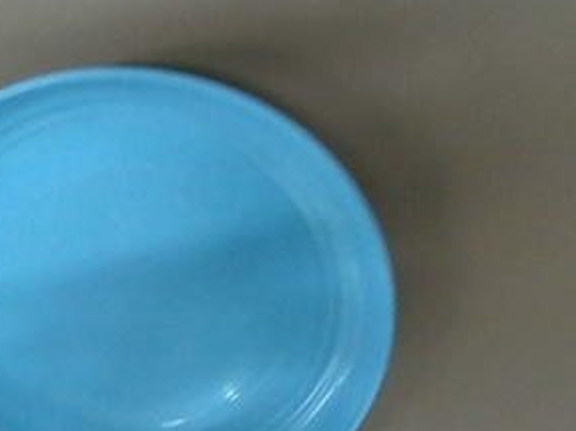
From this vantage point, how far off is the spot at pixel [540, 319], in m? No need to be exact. The spot at pixel [540, 319] sits about 0.33 meters away.
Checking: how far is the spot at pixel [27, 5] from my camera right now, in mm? Close to 264 millimeters.
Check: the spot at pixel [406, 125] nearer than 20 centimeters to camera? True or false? False.
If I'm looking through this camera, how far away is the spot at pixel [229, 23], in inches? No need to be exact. That's 11 inches.
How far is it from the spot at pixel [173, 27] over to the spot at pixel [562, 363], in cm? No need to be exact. Approximately 22 centimeters.
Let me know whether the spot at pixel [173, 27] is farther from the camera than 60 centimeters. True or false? False.
